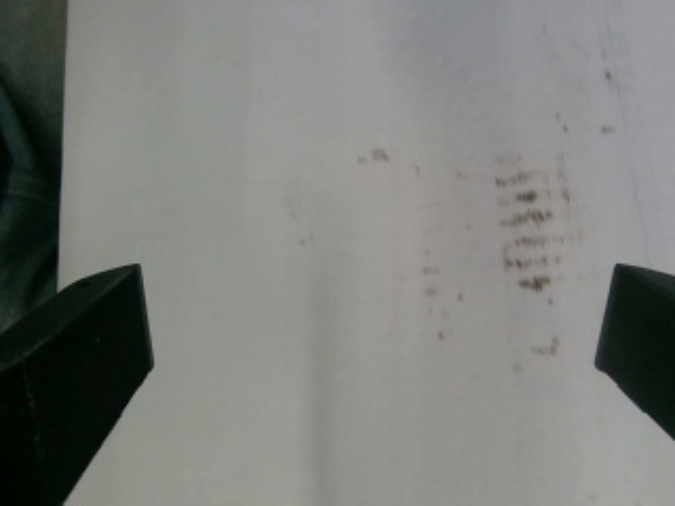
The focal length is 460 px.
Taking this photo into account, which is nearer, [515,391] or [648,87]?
[515,391]

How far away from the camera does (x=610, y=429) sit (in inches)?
8.77

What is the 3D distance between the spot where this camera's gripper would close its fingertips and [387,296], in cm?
11.3

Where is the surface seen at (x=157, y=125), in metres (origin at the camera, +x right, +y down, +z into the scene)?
(-0.091, -0.064, 0.229)

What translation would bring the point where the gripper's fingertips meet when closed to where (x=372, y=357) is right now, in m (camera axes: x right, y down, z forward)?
(0.010, 0.041, 0.107)

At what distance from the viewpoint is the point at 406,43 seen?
0.245m

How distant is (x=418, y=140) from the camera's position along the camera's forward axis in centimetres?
23.7

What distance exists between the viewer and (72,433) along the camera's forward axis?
0.229ft

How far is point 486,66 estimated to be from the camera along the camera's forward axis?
0.246m

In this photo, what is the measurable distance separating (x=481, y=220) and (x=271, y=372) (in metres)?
0.129

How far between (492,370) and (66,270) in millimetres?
210

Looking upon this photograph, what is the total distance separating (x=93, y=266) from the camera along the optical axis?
0.216 meters

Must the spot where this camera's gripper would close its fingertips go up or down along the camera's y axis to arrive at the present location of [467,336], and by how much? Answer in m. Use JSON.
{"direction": "down", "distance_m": 0.032}

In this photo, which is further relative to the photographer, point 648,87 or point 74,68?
point 648,87

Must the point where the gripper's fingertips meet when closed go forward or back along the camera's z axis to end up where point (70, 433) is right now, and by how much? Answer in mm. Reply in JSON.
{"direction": "back", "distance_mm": 43}

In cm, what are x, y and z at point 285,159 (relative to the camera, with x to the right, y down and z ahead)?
(-2.6, -4.7, 23.1)

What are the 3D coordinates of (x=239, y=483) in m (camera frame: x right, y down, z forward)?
(-0.045, 0.105, 0.207)

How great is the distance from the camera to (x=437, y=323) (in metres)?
0.224

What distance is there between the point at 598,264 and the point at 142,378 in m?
0.224

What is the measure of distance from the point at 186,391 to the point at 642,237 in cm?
24.0

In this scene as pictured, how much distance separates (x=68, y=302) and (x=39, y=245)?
0.299m

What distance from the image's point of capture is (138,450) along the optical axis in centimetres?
20.5

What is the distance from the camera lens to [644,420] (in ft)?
0.737

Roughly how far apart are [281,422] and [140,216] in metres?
0.120
